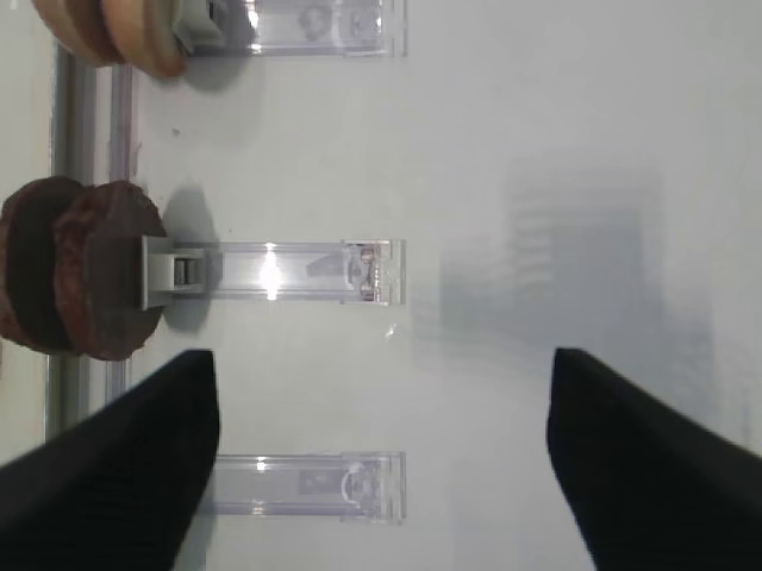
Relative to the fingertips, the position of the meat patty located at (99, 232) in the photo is higher.
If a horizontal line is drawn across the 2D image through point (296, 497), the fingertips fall above it.
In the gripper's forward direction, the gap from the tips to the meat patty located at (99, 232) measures 0.151 m.
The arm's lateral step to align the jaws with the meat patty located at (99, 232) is 0.129 m left.
